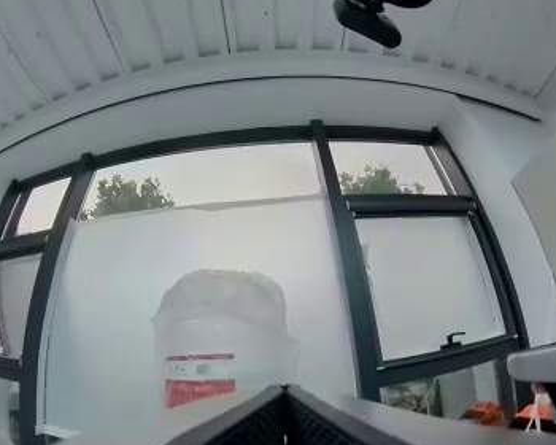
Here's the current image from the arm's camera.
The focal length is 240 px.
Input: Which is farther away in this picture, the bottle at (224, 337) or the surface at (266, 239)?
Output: I think the surface at (266, 239).
